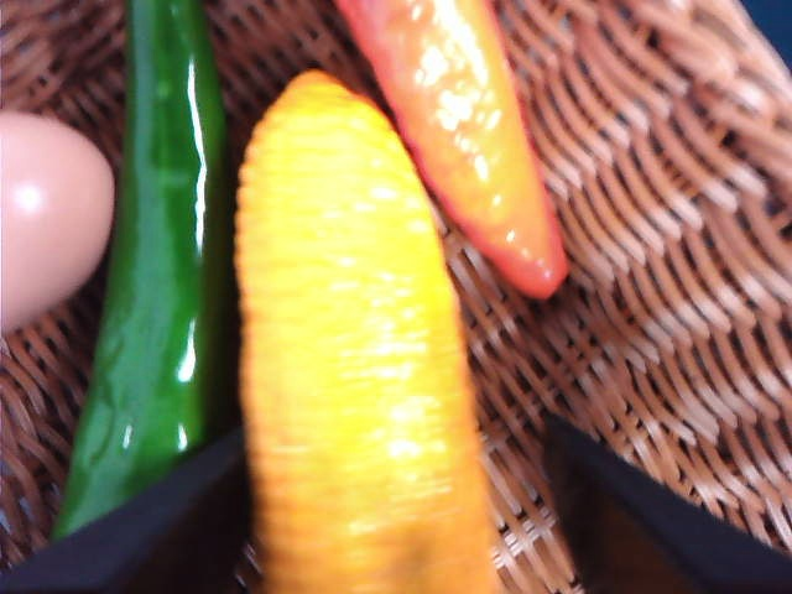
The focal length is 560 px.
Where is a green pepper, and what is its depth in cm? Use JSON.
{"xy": [155, 274], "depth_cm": 11.9}
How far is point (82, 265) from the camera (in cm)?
12.8
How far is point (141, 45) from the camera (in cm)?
11.9
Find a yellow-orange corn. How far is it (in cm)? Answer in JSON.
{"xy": [353, 373], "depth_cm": 9.9}
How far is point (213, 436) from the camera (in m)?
0.118
